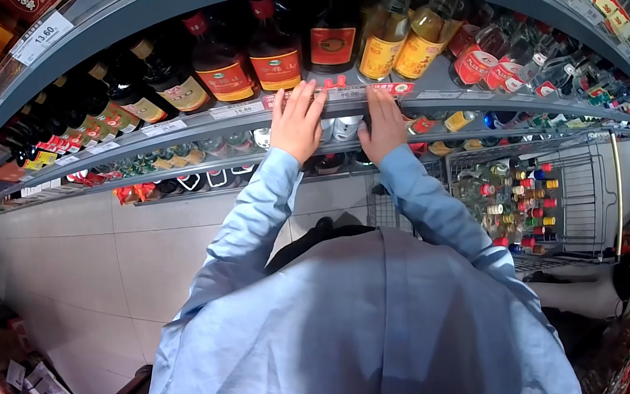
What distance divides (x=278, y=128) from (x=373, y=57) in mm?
206

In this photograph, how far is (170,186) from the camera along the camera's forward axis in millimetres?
1030

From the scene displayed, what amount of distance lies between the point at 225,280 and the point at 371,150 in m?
0.302

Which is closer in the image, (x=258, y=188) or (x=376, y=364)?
(x=376, y=364)

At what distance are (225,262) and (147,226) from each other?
128.1 centimetres

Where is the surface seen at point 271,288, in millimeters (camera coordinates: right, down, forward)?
(-37, 80, 211)

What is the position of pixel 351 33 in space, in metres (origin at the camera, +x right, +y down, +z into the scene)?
(0.061, -0.258, 0.348)

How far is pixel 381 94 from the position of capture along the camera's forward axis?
409 millimetres

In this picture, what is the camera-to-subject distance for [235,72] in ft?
1.178

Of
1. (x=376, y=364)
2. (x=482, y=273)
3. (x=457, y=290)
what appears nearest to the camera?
(x=376, y=364)

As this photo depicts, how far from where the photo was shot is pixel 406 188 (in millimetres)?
387

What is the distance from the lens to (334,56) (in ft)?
1.372

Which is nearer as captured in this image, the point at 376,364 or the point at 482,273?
the point at 376,364

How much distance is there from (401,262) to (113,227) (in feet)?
5.673

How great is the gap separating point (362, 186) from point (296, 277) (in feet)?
3.671

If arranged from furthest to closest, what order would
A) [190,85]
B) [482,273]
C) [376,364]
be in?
[190,85], [482,273], [376,364]

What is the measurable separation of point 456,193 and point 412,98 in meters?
0.428

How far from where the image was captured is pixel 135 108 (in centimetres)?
36.0

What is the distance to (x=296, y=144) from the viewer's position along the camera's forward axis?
0.417 meters

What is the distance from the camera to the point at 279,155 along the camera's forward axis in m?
0.419

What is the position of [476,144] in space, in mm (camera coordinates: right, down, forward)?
(777, -243, 1035)

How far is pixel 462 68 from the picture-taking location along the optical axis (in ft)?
1.372

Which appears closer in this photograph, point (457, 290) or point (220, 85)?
point (457, 290)
